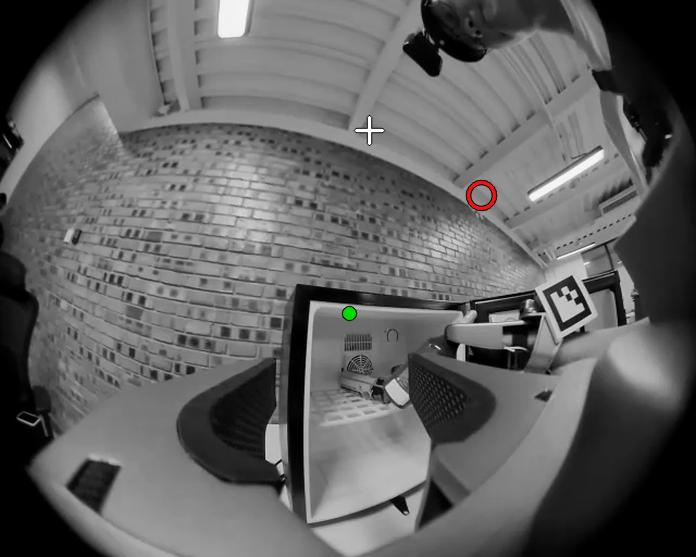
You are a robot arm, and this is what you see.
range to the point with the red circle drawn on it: 1.892 meters
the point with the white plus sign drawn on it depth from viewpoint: 1.370 meters
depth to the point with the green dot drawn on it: 0.304 meters
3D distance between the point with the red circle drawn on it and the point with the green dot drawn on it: 2.877 meters
